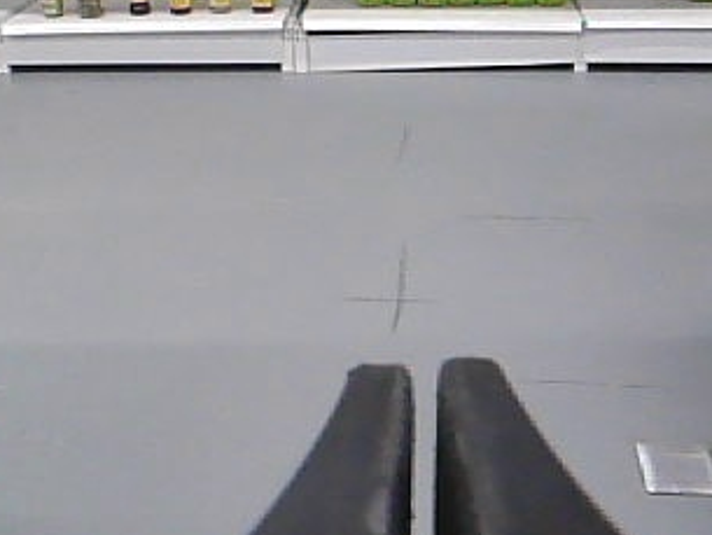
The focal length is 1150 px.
ok so point (22, 424) and point (40, 234), which one is further away from the camera in this shot Answer: Point (40, 234).
Which is nearer to us in this shot, point (31, 230) or point (309, 146)? Answer: Point (31, 230).
In this picture, how far from the camera is point (601, 176) in feet? Answer: 9.1 feet.
